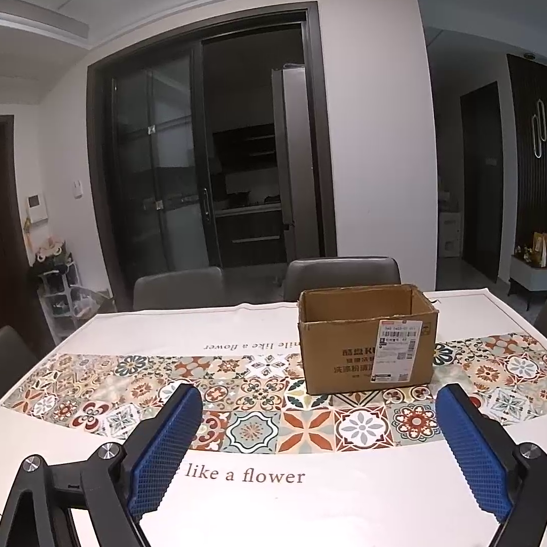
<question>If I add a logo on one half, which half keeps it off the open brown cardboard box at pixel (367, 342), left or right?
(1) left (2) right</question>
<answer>(1) left</answer>
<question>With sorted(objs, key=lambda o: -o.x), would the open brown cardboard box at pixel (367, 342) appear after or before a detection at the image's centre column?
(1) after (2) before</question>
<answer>(2) before</answer>
